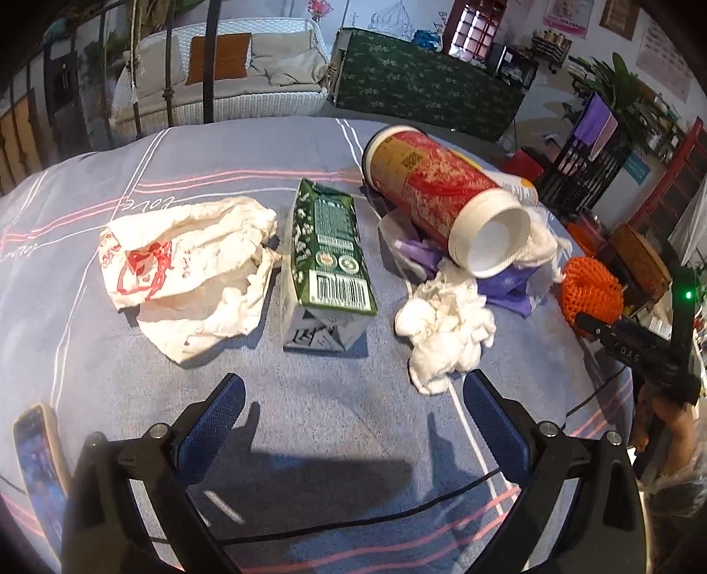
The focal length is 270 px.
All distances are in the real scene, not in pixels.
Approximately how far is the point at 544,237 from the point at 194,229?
0.27m

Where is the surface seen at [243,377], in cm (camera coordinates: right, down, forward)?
(-6.3, 4.4, 13.8)

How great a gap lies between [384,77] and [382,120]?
39.1 cm

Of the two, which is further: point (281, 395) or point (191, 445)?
point (281, 395)

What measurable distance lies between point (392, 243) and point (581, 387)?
21.5 cm

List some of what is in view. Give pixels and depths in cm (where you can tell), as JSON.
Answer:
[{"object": "white lid", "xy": [492, 234], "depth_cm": 15.3}, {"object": "black cable", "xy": [397, 517]}, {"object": "purple plastic bag", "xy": [507, 287], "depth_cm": 20.5}, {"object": "green carton", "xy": [327, 256], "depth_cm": 13.6}, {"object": "blue striped tablecloth", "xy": [309, 419], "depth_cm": 13.3}, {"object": "phone", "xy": [35, 463]}]

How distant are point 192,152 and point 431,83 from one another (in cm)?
234.7

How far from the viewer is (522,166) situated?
55.28 inches

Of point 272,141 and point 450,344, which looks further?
point 272,141

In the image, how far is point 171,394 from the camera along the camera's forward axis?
0.397 ft

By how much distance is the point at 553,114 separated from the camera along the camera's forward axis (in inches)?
65.80

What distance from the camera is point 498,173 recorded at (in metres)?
0.28

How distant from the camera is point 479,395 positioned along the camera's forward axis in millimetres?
93

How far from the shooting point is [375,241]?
22.2cm

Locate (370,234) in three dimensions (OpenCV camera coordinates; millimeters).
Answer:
(13, -53, 226)

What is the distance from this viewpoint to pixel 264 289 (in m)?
0.15

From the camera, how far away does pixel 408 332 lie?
166 mm

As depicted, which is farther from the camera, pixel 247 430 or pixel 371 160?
pixel 371 160
